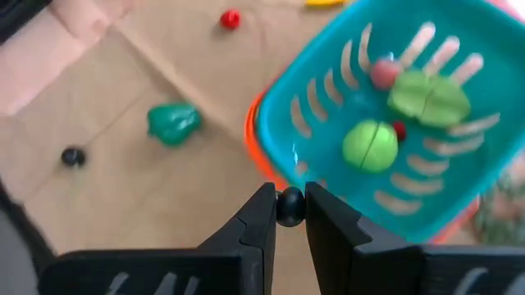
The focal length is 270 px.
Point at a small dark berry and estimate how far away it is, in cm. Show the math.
Position in the image: (289, 207)
Opposite edges: (291, 187), (291, 226)
Span in pixels = 226 - 187 = 39 px
Real span ≈ 1.5 cm
Depth = focal length * real span / span in pixels = 270 * 1.5 / 39 = 10.4 cm
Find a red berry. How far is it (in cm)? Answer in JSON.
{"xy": [397, 129], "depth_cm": 27.6}
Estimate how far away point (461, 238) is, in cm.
25.8
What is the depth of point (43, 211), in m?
0.32
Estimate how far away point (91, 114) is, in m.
0.34
